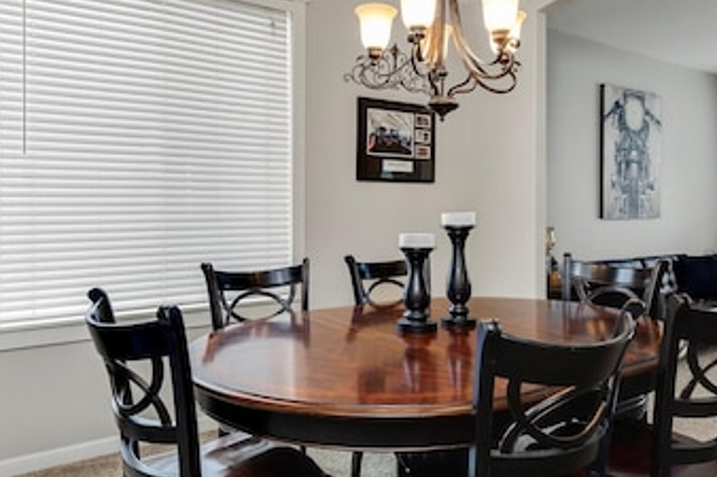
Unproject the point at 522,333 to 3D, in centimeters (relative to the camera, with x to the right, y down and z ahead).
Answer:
(54, 31, 199)

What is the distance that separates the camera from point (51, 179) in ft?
9.34

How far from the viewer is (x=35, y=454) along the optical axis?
113 inches

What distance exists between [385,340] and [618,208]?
441 centimetres

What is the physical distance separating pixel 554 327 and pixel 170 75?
226 cm

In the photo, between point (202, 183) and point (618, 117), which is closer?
point (202, 183)

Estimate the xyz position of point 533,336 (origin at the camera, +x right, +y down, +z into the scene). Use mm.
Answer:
(559, 306, 1951)

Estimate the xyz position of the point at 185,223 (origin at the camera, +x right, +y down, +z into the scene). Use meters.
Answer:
(-0.91, -0.09, 3.25)

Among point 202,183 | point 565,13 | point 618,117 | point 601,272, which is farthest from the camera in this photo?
point 618,117

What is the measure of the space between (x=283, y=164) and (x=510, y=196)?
157 cm

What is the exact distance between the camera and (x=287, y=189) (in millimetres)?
3578

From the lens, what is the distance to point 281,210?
357cm

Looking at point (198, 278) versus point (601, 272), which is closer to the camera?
point (601, 272)

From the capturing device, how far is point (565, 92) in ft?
17.1

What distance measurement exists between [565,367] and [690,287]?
5159mm

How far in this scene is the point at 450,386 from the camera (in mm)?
1471

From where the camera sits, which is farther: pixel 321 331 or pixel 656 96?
pixel 656 96

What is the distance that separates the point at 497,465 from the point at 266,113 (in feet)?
8.59

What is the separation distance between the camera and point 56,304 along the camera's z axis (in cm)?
289

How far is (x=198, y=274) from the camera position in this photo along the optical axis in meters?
3.32

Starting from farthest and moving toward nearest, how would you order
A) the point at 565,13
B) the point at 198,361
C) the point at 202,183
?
the point at 565,13
the point at 202,183
the point at 198,361

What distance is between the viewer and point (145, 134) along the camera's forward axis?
3090 mm

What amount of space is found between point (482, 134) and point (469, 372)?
296 centimetres
